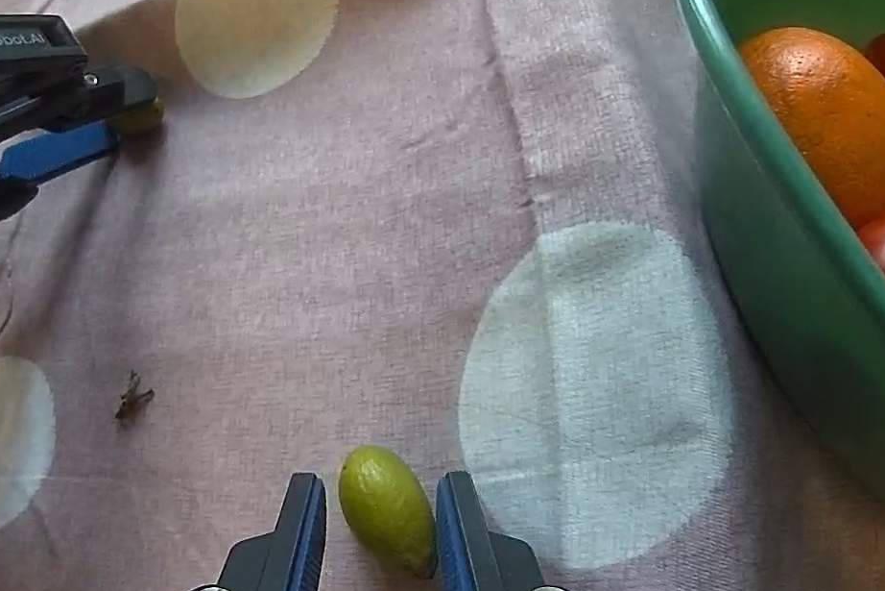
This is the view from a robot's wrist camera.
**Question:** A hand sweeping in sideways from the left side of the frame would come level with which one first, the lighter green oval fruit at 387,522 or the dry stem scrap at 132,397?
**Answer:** the dry stem scrap

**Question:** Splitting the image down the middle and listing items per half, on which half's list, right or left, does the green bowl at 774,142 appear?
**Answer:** right

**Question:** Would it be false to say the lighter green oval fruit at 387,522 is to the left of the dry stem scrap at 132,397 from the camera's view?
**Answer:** yes

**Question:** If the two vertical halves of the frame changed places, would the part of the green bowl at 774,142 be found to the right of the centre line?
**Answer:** no

